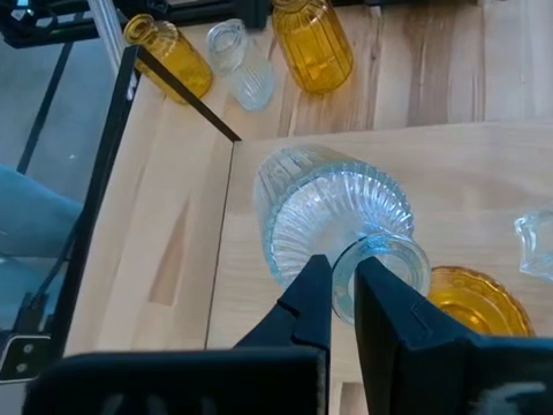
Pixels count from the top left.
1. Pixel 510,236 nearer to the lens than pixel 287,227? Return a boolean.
false
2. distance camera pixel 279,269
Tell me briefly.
Roughly 136 millimetres from the viewpoint.
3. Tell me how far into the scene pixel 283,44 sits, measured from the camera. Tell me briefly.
The camera is 345 millimetres from pixel 283,44.
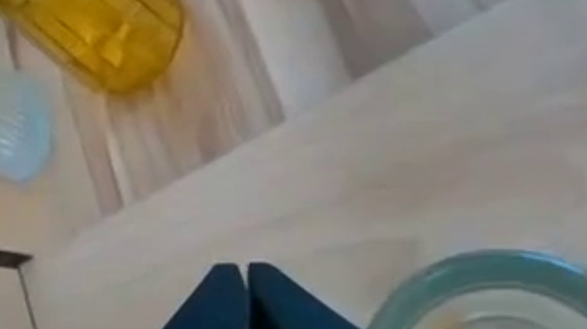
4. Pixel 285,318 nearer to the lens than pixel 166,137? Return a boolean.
true
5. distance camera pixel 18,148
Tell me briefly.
Roughly 300 millimetres from the viewpoint.
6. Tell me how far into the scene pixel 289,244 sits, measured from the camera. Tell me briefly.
The camera is 225 millimetres from pixel 289,244.
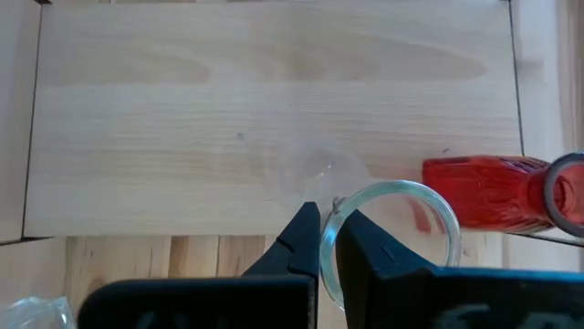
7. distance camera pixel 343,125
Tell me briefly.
Roughly 244 millimetres from the viewpoint.
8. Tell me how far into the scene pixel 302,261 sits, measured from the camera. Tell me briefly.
The camera is 64 millimetres from pixel 302,261.
